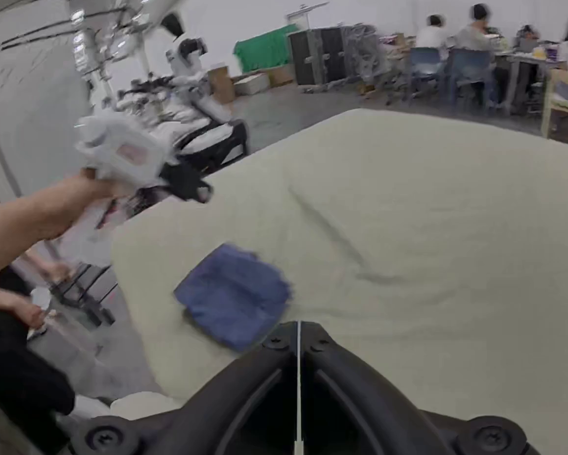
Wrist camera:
(1) Along the viewing direction, how far away is the surface at x=311, y=284? No need to be exact.
Solution: 0.5 m
(2) Distance of the surface at x=427, y=105 from camera < 2 m? Write 1 for yes and 0 for no.
Solution: 0
(3) From where this photo was taken, how far away is the surface at x=152, y=42? No need to be exact.
Solution: 7.0 m
(4) Estimate depth: the surface at x=183, y=117. No need to be exact.
Solution: 3.1 m
